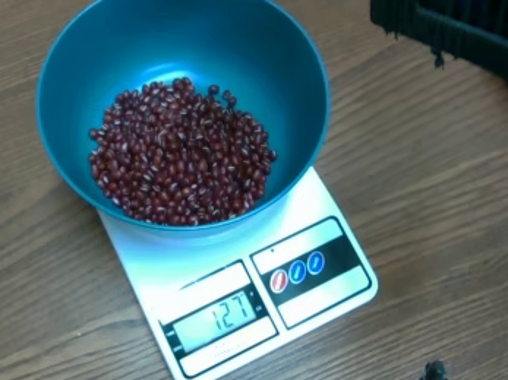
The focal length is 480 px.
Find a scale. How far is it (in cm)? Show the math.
Pixel: (240, 285)
Edges: (141, 304), (338, 206)
Size in the image = √((338 - 141)² + (304 - 206)²) = 220 px
Actual size ≈ 15.3 cm
Distance = focal length × actual size / size in the image = 480 × 15.3 / 220 = 33.4 cm
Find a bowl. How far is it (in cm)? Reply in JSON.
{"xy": [166, 29], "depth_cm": 32.7}
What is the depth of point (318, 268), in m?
0.325
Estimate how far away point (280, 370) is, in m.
0.320
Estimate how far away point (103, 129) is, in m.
0.328
